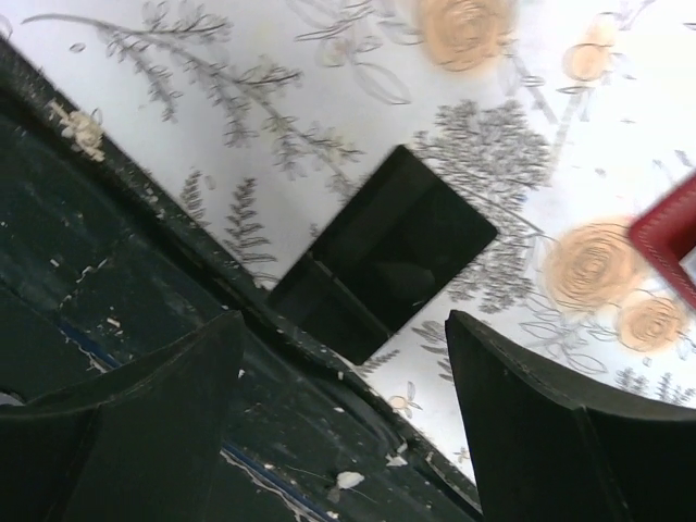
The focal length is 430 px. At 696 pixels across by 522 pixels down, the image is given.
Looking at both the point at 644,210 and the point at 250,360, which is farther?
the point at 250,360

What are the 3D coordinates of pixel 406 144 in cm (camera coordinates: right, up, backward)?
(2.0, 4.3, -15.0)

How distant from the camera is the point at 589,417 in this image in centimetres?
6.3

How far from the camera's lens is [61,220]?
6.66 inches

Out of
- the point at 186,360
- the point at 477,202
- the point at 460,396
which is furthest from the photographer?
the point at 477,202

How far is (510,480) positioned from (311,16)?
0.140 m

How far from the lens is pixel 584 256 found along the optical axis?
6.60 inches

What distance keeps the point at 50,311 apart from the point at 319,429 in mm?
136

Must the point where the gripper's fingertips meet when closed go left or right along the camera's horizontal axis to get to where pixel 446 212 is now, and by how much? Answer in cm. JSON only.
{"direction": "right", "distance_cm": 3.8}

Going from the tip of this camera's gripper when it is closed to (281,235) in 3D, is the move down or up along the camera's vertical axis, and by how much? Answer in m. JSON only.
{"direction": "up", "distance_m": 0.031}

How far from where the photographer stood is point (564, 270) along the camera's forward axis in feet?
0.560

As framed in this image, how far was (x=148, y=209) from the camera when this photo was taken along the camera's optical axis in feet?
0.555

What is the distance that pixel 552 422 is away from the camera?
0.242ft

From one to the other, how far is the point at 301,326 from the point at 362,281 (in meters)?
0.035

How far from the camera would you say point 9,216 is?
0.552 ft

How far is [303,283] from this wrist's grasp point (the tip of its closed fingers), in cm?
3.3

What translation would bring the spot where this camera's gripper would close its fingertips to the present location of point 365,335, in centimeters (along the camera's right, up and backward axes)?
(0.9, -1.1, -3.7)

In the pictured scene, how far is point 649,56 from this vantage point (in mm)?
136

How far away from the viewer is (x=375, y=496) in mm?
239

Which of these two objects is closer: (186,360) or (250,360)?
(186,360)

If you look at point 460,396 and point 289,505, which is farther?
point 289,505

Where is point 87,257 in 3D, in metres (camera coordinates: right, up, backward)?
(-0.108, 0.003, -0.176)

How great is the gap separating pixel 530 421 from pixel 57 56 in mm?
174

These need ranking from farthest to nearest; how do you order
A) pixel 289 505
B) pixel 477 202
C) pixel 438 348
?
pixel 289 505 → pixel 438 348 → pixel 477 202

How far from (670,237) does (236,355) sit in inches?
6.50

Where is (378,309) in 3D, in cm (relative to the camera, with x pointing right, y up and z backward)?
(1.3, -1.9, -18.0)

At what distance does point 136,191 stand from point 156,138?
0.090 feet
